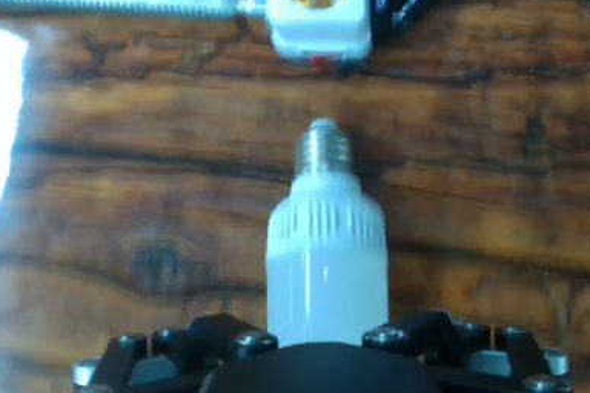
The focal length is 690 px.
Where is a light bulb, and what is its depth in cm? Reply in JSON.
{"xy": [326, 241], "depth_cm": 26.6}
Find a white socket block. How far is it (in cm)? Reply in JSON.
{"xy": [314, 33], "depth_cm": 28.5}
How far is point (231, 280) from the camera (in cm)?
31.5
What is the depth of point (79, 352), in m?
0.316
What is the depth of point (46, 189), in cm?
32.4
